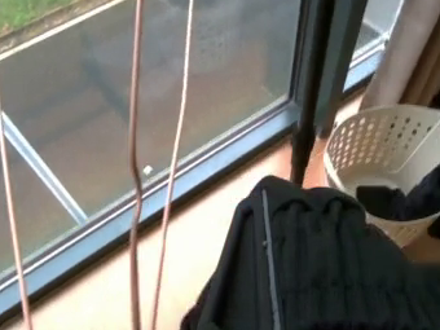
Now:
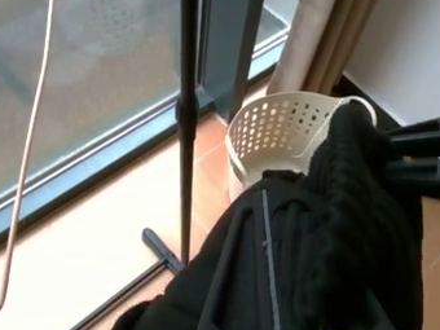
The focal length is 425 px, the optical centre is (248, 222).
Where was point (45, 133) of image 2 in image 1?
[147, 152]
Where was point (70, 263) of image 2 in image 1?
[166, 276]
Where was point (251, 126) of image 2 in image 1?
[347, 141]
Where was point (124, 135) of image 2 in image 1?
[218, 151]
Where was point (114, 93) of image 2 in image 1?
[211, 112]
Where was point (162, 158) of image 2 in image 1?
[256, 173]
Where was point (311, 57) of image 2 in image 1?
[411, 68]
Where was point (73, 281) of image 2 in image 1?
[169, 294]
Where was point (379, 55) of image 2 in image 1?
out of view
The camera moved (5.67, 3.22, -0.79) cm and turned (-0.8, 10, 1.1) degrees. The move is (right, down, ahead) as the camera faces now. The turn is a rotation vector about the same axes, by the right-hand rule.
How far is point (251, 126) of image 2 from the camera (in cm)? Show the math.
In image 1: (347, 141)
Lens distortion: small
Without the rotation = (347, 141) rotated by (0.8, -10, -1.1) degrees = (270, 136)
Disparity in x = 270 - 251 = 19 px
Pixels from centre = 270 - 248 = 22 px
Depth = (focal length * move right - pixels from centre * move ahead) / disparity = (425 * 5.67 - 22 * (-0.79)) / 19 = (2409.75 - (-17.38)) / 19 = 2427.13 / 19 = 127.7 cm
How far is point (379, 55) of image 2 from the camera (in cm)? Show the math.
In image 1: out of view, so can't triangulate
Depth ≈ 148.4 cm
